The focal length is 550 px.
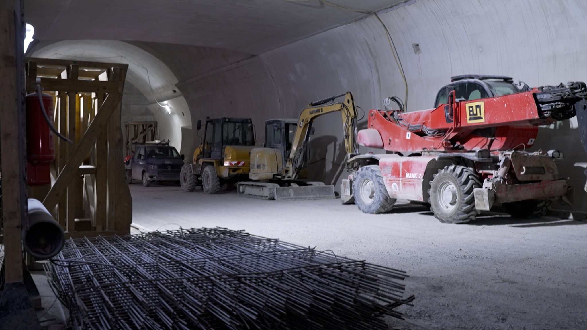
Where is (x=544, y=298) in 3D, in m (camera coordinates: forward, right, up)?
(4.56, 2.08, -1.11)

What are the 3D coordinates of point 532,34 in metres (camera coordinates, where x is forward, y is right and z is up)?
(10.14, 4.41, 2.39)

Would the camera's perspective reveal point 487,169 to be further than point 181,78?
No

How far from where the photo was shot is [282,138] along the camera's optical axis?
15070 mm

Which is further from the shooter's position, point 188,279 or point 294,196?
point 294,196

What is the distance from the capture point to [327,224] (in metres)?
9.26

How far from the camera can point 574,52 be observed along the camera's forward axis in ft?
31.4

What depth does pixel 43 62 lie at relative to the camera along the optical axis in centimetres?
633

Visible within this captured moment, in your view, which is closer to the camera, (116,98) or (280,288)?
(280,288)

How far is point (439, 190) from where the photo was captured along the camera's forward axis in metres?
9.37

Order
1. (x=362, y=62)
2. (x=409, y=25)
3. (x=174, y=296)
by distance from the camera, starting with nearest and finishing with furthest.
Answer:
(x=174, y=296)
(x=409, y=25)
(x=362, y=62)

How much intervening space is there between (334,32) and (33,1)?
23.5ft

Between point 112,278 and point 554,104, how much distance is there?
6.81m

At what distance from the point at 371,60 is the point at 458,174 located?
6.06m

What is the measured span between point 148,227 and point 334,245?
334 cm

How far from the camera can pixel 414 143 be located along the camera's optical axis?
10.9 meters

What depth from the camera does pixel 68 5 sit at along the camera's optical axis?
1215 centimetres

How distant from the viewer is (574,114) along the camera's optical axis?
8352 millimetres

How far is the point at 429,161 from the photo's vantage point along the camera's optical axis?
967 centimetres

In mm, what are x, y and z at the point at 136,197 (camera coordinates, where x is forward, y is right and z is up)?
(14805, -4234, -882)

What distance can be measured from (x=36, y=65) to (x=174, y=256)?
262 centimetres

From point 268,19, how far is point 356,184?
4991 mm

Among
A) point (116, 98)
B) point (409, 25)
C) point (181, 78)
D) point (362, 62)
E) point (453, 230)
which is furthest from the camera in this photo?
point (181, 78)
